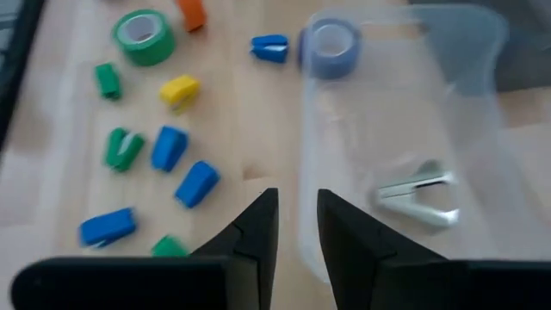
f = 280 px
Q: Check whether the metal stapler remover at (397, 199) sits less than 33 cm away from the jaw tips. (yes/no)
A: Yes
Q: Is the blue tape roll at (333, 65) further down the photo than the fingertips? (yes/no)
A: No
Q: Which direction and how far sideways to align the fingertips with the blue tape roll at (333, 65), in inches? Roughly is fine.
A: 2 in right
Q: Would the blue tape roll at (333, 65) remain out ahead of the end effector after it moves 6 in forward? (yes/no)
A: Yes
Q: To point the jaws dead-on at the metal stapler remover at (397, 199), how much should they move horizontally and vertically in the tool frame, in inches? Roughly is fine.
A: 3 in right / 2 in down
